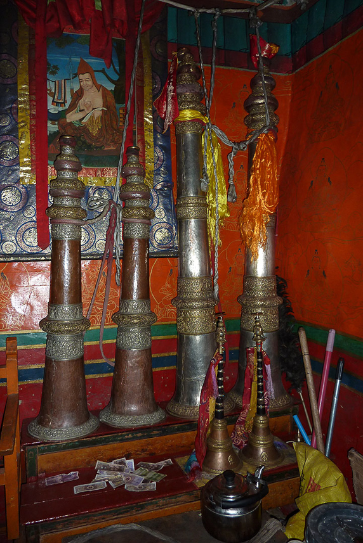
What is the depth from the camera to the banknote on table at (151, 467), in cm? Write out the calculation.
Edge pixels: (136, 465), (163, 466)
Real span across the line of sight ≈ 17.0 cm
Span in the image = √((163 − 136)² + (466 − 465)²) = 27 px
Focal length ≈ 380 px
Depth = focal length × real span / span in the image = 380 × 17.0 / 27 = 239.3 cm
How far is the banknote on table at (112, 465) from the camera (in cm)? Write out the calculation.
Edge pixels: (95, 466), (128, 469)
Real span across the line of sight ≈ 20.7 cm
Span in the image = √((128 − 95)² + (469 − 466)²) = 33 px
Depth = focal length × real span / span in the image = 380 × 20.7 / 33 = 238.4 cm
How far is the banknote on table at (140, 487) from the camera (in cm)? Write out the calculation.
Edge pixels: (124, 488), (156, 486)
Real span across the line of sight ≈ 18.0 cm
Span in the image = √((156 − 124)² + (488 − 486)²) = 32 px
Depth = focal length × real span / span in the image = 380 × 18.0 / 32 = 213.8 cm
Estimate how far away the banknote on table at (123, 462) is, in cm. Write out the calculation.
Edge pixels: (113, 460), (134, 470)
Real span across the line of sight ≈ 14.9 cm
Span in the image = √((134 − 113)² + (470 − 460)²) = 23 px
Depth = focal length × real span / span in the image = 380 × 14.9 / 23 = 246.2 cm
